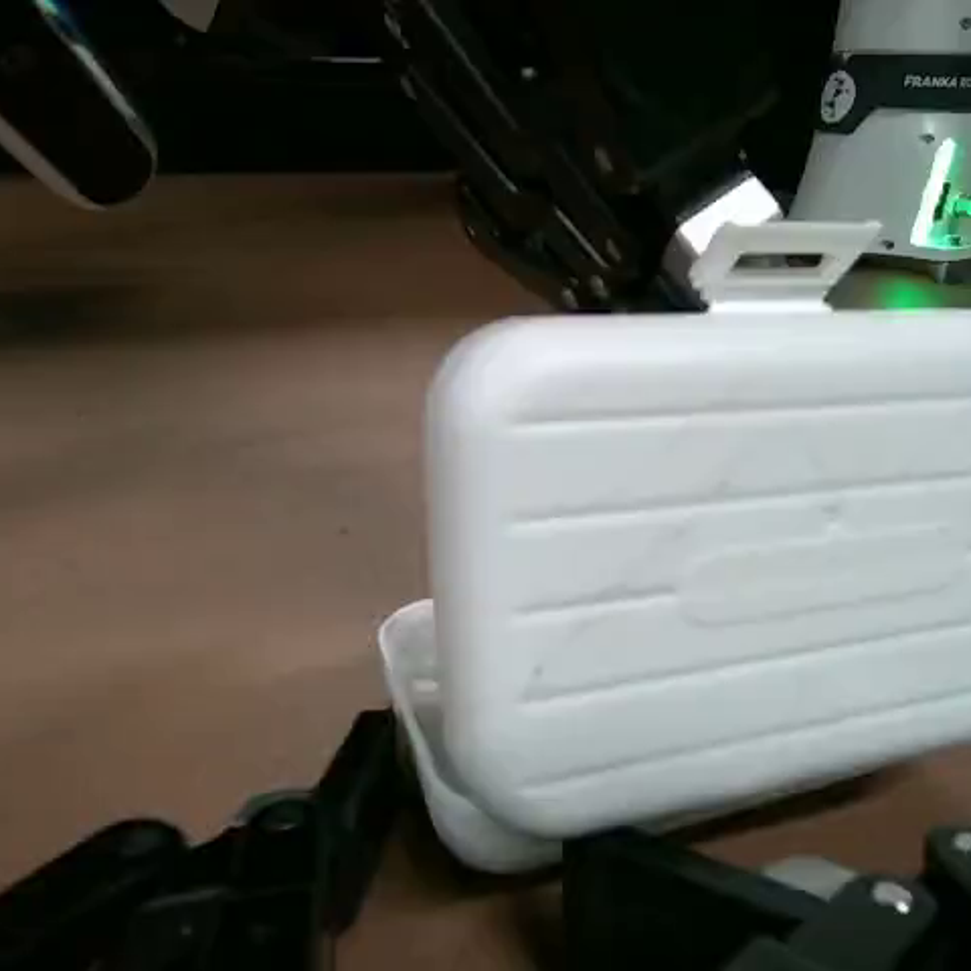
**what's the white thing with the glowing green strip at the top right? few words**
Part of a Franka robot

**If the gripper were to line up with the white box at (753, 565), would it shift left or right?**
Pretty sure it's right.

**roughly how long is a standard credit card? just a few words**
About 8.6 cm

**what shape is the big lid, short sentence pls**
It's a rectangle with rounded corners.

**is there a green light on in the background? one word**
Yes

